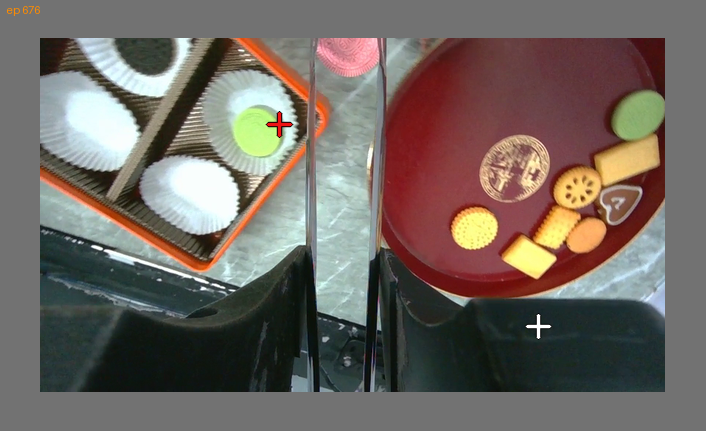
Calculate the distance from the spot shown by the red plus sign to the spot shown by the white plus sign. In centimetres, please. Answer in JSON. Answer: {"value_cm": 29.3}
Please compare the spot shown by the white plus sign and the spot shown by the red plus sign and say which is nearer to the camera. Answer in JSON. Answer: {"value": "spot shown by the white plus sign"}
